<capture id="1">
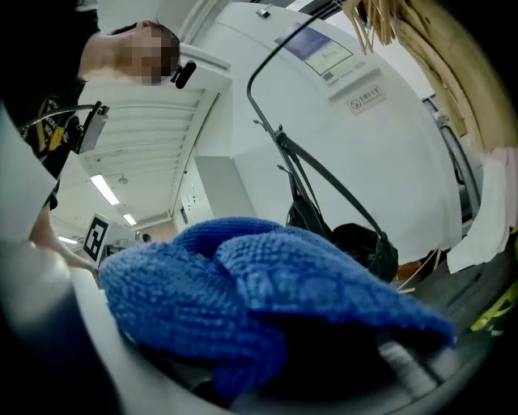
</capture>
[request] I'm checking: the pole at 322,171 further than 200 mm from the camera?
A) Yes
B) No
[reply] A)
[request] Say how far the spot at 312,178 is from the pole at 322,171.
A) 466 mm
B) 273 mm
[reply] A)
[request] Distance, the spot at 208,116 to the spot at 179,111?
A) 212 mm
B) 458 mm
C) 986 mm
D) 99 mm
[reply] B)
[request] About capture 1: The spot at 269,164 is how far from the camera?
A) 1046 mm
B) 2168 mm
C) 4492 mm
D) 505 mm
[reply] A)
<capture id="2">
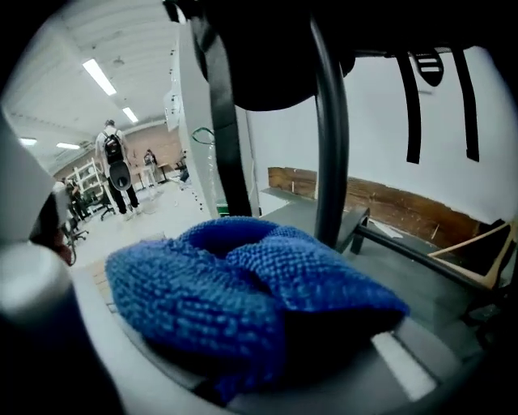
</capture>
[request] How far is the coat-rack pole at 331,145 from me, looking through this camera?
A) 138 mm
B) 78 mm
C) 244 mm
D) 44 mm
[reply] B)
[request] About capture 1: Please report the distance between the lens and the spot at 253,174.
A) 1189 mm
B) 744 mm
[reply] A)
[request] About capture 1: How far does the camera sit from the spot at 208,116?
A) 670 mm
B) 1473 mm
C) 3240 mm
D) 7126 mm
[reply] B)
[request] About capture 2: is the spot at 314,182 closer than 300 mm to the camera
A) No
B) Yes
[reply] A)
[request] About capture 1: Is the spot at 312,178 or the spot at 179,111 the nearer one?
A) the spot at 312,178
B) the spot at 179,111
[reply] A)
